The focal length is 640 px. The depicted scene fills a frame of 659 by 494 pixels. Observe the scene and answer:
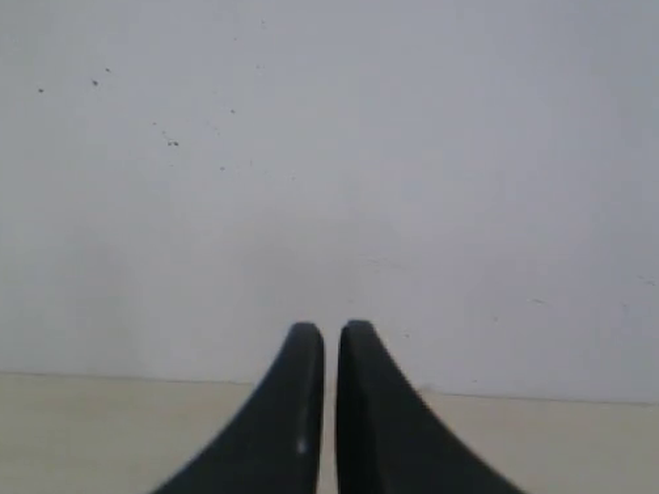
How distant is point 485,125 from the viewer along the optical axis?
2.091ft

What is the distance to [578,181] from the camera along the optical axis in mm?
623

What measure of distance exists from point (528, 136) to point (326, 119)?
213 millimetres

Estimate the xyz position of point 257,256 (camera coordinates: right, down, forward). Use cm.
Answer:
(-8.7, 1.1, 78.0)

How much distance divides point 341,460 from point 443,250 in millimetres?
598

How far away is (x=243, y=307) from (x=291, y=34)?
335mm

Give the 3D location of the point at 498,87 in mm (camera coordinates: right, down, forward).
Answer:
(165, -156, 621)

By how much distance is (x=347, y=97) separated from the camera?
0.68m

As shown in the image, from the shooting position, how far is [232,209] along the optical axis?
30.41 inches

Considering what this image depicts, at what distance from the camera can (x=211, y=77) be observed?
0.73 m

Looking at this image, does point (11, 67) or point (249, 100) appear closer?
point (249, 100)

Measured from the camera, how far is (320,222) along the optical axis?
73.6cm

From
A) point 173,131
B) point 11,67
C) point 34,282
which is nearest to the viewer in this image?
point 173,131

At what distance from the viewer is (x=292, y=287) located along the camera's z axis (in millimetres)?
776

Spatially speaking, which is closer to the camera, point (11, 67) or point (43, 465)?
point (43, 465)

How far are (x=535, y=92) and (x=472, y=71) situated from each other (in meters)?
0.06

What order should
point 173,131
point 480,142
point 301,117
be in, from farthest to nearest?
point 173,131
point 301,117
point 480,142

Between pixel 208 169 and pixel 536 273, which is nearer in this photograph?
pixel 536 273

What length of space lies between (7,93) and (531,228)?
0.69 metres

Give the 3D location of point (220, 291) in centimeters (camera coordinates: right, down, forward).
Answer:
(-13.6, 5.5, 81.5)

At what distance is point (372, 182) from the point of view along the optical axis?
0.70 meters

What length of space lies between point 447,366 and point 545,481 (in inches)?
7.39

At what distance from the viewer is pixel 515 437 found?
2.092 ft
